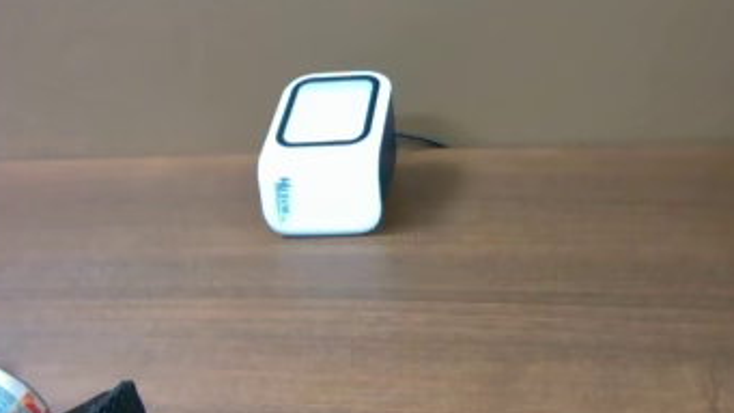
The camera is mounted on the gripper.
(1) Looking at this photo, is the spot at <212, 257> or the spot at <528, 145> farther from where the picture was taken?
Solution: The spot at <528, 145> is more distant.
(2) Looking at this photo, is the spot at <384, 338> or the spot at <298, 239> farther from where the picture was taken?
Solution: The spot at <298, 239> is more distant.
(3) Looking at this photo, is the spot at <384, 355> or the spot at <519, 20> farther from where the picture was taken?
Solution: The spot at <519, 20> is more distant.
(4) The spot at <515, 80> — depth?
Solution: Looks like 0.595 m.
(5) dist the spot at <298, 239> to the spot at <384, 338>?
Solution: Approximately 0.144 m.
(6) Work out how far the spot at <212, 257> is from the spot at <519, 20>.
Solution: Looks like 0.307 m.
